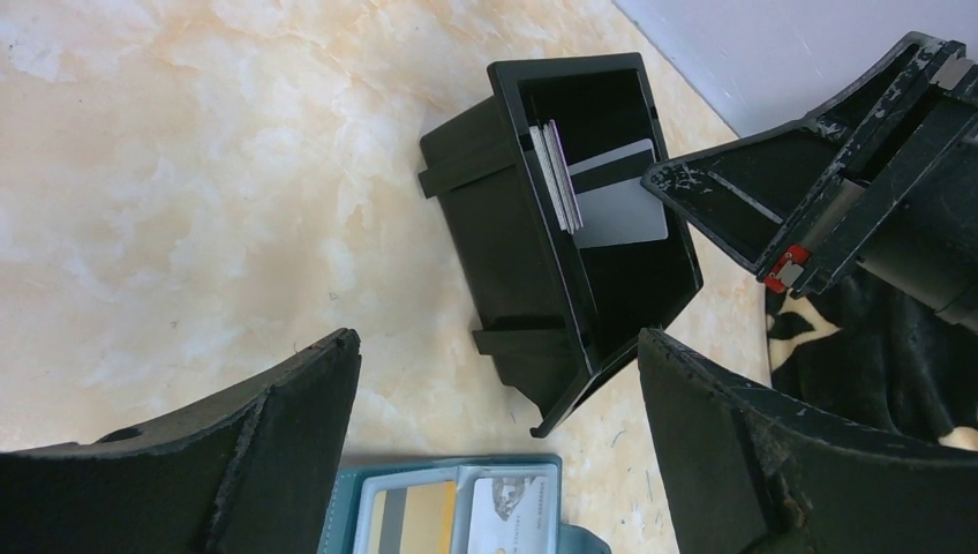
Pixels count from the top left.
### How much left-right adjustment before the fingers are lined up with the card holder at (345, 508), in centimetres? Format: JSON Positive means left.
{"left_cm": 6.2}

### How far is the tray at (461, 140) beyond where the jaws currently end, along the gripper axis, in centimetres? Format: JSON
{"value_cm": 12.8}

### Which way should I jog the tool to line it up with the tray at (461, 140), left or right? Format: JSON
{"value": "left"}

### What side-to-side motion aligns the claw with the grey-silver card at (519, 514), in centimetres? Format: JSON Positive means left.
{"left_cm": -1.2}

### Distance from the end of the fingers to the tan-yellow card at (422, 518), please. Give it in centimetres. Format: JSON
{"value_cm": 12.8}

